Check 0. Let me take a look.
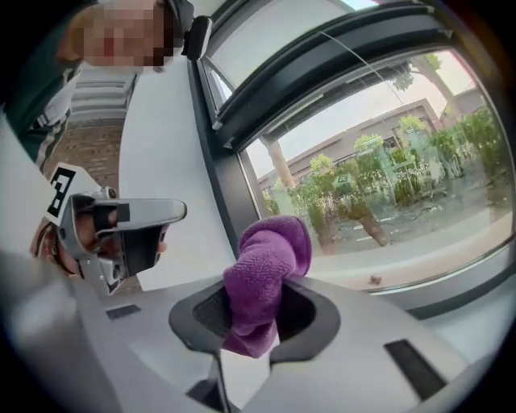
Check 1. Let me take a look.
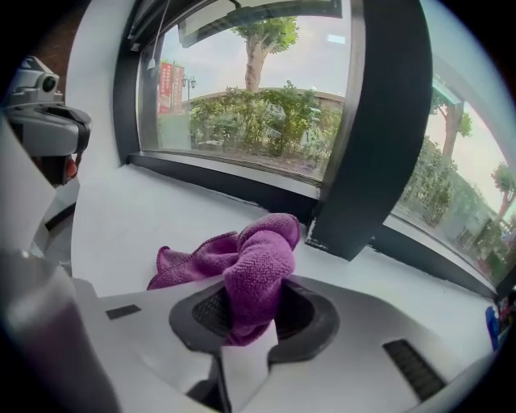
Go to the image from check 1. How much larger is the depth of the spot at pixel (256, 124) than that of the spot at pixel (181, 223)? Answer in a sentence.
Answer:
My estimate is 6.3 cm.
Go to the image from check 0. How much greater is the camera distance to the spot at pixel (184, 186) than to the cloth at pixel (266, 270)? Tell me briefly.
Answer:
Roughly 23.5 cm farther from the camera.
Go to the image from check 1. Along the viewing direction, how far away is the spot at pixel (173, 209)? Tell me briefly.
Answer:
Depth: 20.8 cm.
